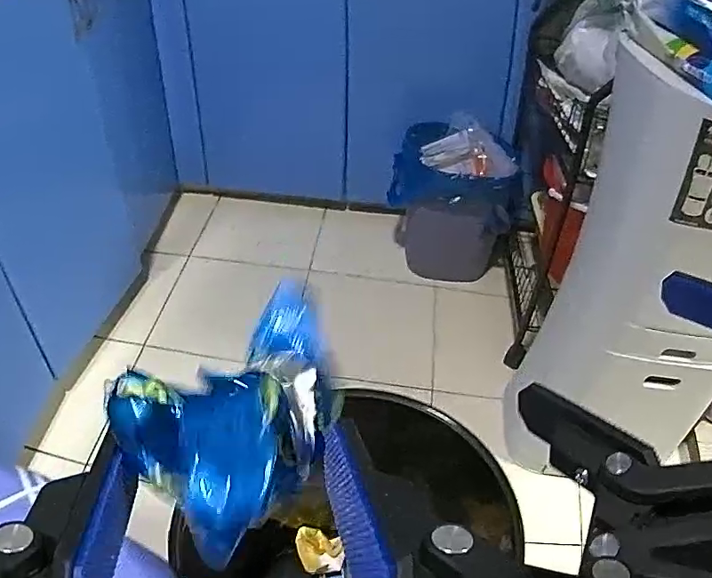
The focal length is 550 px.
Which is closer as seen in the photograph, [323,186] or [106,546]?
[106,546]

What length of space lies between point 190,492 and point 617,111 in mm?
680

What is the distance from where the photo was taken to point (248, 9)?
1091mm

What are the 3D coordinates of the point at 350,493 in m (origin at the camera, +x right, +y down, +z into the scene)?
(0.000, 0.037, 0.096)

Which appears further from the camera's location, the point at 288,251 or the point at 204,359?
the point at 288,251

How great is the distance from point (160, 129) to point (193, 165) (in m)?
0.17

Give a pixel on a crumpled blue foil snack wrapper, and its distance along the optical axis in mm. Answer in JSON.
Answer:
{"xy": [222, 437], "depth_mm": 101}

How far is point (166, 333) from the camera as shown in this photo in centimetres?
109.3

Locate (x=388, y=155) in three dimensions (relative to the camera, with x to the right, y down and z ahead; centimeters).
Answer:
(8.8, -32.5, 131.9)

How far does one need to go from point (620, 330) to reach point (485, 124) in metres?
0.69

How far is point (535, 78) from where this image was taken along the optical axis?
0.99 meters

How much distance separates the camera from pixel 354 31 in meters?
1.11

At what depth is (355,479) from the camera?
96 millimetres

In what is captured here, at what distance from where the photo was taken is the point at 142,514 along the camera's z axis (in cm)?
77.9

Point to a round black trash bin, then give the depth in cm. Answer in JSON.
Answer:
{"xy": [444, 437], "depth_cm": 37.2}

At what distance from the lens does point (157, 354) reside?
104.9 centimetres

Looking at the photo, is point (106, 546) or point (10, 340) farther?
point (10, 340)

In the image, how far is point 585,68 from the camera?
2.922ft

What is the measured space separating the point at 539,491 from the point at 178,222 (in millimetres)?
1075
